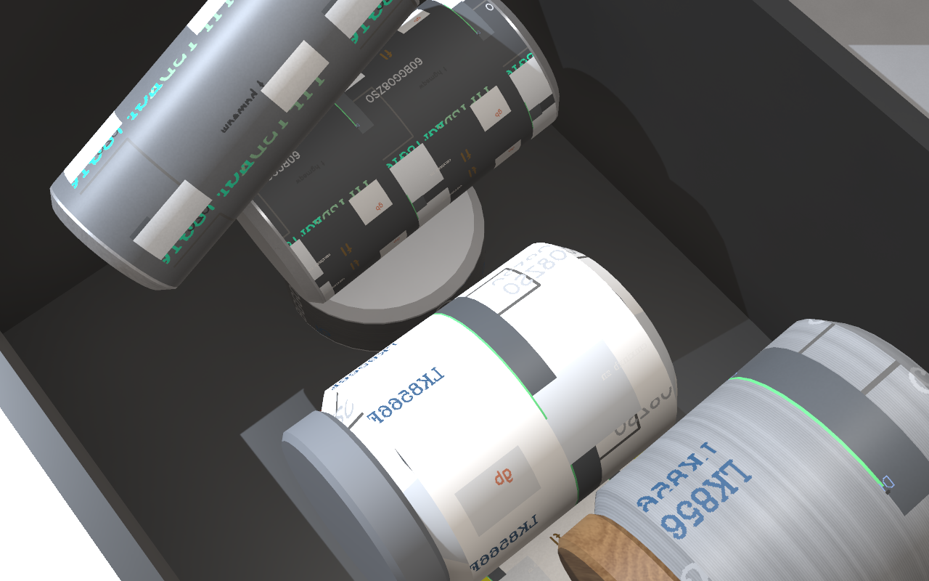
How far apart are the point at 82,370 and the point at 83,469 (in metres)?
0.205

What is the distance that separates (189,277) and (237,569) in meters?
0.129

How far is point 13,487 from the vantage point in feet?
1.733

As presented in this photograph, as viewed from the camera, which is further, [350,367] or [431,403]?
[350,367]

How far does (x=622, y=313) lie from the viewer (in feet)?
1.320

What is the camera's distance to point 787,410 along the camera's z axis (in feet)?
1.227

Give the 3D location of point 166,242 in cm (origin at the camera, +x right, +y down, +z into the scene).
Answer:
(-9.6, -1.5, 42.9)

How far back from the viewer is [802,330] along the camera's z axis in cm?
40.0

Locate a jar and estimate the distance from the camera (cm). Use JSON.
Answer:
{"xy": [485, 420], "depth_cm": 38.6}

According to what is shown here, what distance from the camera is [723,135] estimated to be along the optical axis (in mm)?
480

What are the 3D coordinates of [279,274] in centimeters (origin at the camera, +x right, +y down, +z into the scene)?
(-7.8, -0.7, 56.6)

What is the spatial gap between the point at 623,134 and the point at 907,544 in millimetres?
232

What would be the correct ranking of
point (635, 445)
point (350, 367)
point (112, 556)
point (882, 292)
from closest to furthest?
point (112, 556) < point (635, 445) < point (882, 292) < point (350, 367)

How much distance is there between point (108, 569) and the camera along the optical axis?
0.512m

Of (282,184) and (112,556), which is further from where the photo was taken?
(282,184)

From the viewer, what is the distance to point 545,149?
23.27 inches

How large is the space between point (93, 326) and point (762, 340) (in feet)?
0.908

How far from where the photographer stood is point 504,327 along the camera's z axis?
1.312ft
